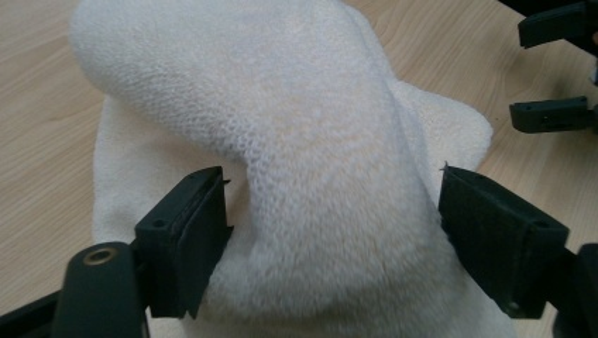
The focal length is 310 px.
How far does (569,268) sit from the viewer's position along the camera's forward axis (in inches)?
2.50

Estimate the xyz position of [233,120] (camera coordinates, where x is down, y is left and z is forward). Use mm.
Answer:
(-14, 19, 86)

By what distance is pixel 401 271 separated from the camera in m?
0.076

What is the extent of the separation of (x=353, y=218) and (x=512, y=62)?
28.8cm

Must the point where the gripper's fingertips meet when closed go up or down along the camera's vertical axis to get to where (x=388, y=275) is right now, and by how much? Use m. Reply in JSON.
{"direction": "down", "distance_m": 0.019}

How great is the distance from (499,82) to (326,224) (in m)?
0.263

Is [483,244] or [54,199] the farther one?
[54,199]

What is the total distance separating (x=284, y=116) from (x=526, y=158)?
22.7cm

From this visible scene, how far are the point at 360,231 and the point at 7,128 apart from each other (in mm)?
215

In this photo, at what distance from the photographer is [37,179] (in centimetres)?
16.8

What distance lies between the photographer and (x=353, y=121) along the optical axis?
0.089 m

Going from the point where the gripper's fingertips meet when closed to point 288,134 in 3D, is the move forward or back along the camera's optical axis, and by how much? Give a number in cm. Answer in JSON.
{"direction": "back", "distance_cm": 2.9}

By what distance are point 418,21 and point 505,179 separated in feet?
0.526

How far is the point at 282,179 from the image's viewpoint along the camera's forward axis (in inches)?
3.16

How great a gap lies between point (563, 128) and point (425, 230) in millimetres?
186

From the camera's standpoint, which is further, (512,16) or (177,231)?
(512,16)

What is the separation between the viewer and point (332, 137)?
0.085 metres

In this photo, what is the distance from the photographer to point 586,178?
23.0cm

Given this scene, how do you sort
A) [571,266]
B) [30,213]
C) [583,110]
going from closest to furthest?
[571,266] < [30,213] < [583,110]

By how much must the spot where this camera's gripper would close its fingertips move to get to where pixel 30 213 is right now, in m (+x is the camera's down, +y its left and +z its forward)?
(0.016, 0.152, 0.047)

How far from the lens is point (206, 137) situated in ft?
0.291

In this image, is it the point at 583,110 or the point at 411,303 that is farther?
the point at 583,110

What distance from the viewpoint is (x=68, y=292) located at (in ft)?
0.177

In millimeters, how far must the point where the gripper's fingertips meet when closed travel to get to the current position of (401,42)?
206

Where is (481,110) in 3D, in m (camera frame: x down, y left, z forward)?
(-0.047, -0.146, 0.244)

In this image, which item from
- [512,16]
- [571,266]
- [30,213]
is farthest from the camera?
[512,16]

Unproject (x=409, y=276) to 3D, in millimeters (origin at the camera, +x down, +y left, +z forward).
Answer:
(27, -28, 77)
